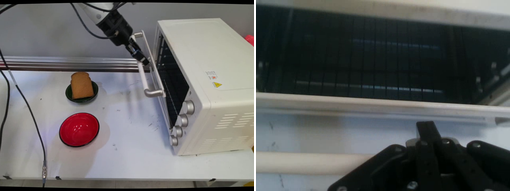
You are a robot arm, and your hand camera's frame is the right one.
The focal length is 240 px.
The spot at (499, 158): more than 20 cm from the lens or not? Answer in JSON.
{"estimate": false}
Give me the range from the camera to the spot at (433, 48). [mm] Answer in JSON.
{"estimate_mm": 534}
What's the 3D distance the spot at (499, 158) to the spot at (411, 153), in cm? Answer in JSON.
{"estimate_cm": 4.6}
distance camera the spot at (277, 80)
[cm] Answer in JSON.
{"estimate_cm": 45.1}
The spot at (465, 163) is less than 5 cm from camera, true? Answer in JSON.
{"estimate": false}
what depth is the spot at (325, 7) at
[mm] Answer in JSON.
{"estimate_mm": 192}
